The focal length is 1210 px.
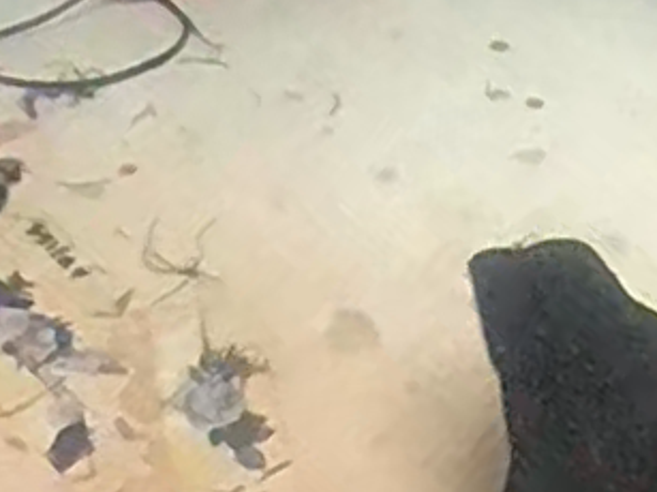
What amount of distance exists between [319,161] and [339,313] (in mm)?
108

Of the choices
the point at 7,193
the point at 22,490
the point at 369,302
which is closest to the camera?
the point at 22,490

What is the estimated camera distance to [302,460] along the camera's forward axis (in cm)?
45.3

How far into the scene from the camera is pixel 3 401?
1.571 feet

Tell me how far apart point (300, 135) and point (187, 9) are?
134 mm

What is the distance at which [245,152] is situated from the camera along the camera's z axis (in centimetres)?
59.5

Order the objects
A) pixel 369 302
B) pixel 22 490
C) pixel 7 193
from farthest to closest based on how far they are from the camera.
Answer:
pixel 7 193
pixel 369 302
pixel 22 490

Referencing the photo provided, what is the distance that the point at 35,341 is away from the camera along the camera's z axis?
0.499 meters

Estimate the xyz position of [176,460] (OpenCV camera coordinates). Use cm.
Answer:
(-5.6, 8.0, 45.3)

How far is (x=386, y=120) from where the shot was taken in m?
0.614

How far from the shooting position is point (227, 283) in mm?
524

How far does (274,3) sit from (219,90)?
90mm

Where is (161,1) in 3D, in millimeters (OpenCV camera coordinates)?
(-95, -140, 690)

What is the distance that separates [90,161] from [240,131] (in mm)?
75

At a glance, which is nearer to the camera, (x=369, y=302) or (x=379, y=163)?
(x=369, y=302)

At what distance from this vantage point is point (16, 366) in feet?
1.612

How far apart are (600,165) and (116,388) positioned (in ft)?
0.845

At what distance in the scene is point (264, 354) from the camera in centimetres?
49.3

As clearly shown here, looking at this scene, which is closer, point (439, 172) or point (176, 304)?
point (176, 304)

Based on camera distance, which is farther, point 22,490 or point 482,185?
point 482,185

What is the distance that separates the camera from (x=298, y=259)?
1.745 ft

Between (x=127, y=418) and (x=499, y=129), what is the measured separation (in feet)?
0.814

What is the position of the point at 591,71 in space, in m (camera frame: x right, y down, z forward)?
(0.140, -0.093, 0.637)
